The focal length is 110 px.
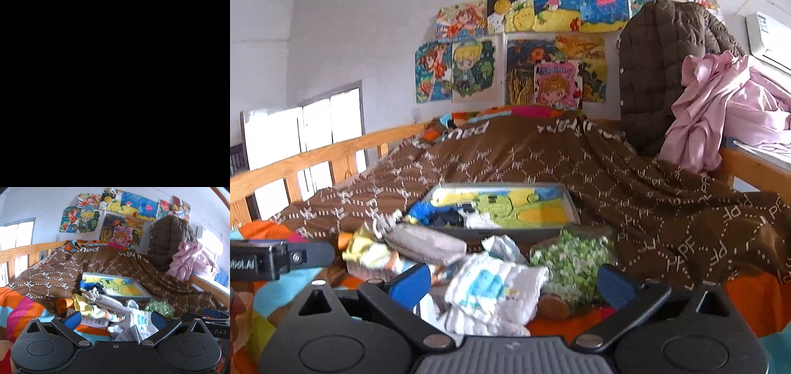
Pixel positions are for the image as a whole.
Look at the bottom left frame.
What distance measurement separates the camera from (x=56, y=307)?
0.317 meters

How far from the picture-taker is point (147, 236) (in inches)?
50.05

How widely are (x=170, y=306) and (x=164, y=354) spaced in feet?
1.400

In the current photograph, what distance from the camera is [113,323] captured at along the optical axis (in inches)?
13.02

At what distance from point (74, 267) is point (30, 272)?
30.3cm

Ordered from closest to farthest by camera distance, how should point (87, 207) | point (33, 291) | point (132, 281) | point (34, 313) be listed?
point (34, 313), point (33, 291), point (132, 281), point (87, 207)

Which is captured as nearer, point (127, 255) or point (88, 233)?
point (127, 255)

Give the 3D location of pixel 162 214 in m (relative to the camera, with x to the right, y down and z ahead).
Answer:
(0.644, -1.000, 1.143)

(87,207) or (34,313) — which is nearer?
(34,313)

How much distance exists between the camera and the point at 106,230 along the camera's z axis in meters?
1.197

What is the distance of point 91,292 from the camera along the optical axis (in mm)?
306

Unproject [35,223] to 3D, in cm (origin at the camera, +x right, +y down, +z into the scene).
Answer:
(-116.8, -89.3, 101.0)

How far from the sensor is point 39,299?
11.30 inches

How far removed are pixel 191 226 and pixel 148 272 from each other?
1.371m

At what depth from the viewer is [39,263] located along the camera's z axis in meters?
0.543

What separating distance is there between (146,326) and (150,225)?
1220mm

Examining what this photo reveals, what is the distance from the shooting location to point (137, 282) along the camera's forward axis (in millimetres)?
693
